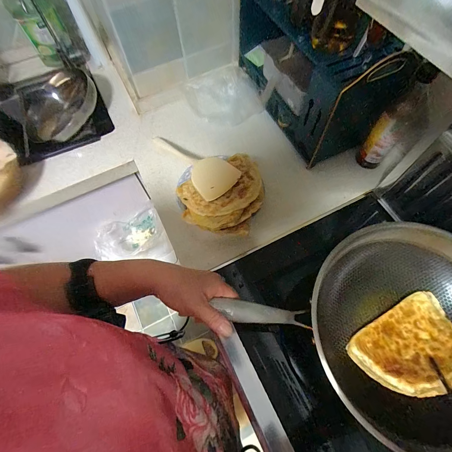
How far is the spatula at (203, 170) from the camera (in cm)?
63.5
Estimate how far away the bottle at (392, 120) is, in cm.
57.4
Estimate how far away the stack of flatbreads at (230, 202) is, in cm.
57.1
